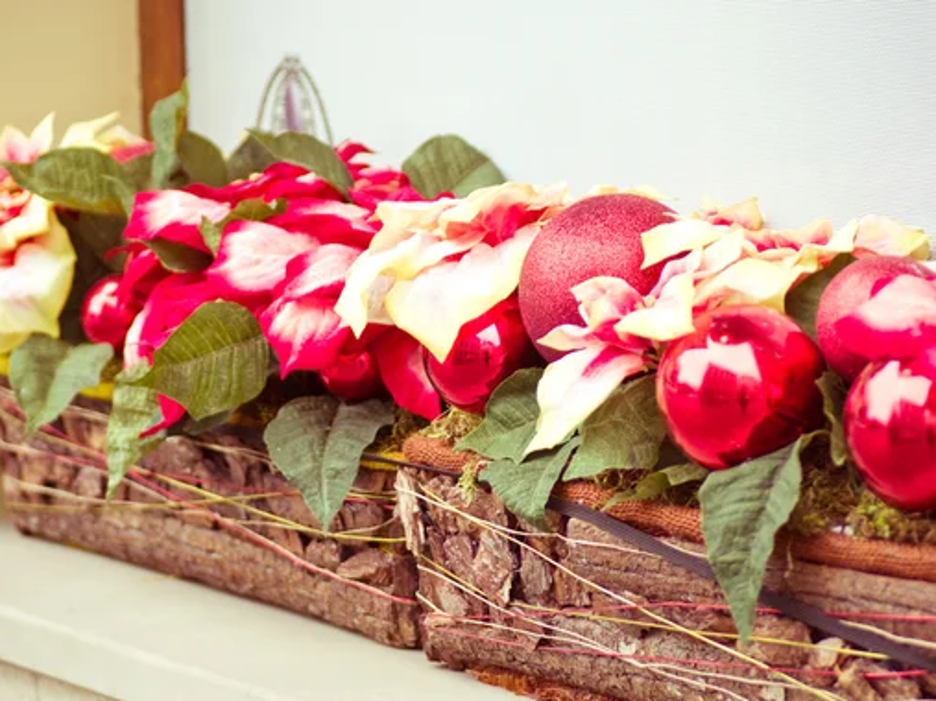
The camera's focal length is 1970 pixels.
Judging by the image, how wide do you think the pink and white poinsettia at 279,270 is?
approximately 19.3 cm

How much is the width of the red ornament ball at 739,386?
approximately 7.8 cm

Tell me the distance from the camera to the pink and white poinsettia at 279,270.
approximately 116.2 cm

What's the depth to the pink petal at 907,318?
approximately 86.0 cm

